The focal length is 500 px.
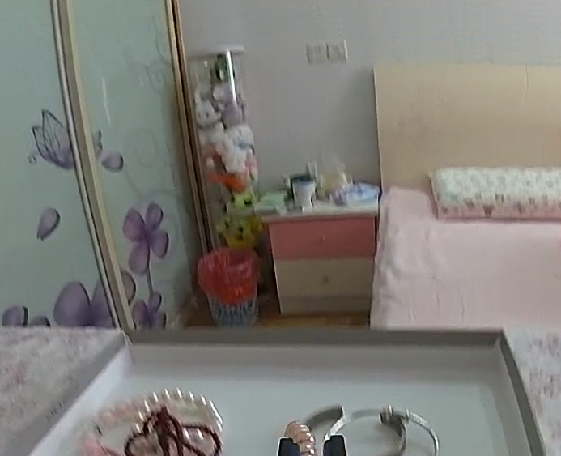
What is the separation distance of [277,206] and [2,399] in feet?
5.83

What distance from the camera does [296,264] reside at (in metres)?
2.10

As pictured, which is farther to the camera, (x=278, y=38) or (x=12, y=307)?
(x=278, y=38)

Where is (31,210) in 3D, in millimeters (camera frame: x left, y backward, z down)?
(731, -1349, -78)

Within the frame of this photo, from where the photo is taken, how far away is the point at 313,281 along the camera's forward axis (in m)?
2.10

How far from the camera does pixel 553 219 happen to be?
63.75 inches

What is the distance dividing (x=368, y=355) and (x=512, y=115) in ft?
6.42

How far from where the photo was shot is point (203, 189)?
2378mm

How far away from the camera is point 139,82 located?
1.96m

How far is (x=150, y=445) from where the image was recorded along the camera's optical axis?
295 millimetres

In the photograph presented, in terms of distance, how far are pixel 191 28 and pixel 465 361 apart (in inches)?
89.45

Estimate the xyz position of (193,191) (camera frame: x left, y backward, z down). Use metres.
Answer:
(0.423, -2.412, -0.184)

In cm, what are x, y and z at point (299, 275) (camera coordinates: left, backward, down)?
(-7.8, -210.7, 20.1)

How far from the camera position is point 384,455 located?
0.926 ft

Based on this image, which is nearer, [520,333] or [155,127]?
[520,333]

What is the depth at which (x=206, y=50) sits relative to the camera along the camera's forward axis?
7.503 feet

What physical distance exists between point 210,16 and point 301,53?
1.563 feet

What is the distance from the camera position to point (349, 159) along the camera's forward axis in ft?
7.52

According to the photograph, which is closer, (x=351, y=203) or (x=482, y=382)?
(x=482, y=382)

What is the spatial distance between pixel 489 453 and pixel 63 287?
145.1 centimetres

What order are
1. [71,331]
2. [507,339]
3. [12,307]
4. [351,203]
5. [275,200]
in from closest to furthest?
[507,339] < [71,331] < [12,307] < [351,203] < [275,200]

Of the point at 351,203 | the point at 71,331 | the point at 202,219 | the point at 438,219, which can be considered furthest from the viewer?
the point at 202,219

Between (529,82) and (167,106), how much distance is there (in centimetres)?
159.7
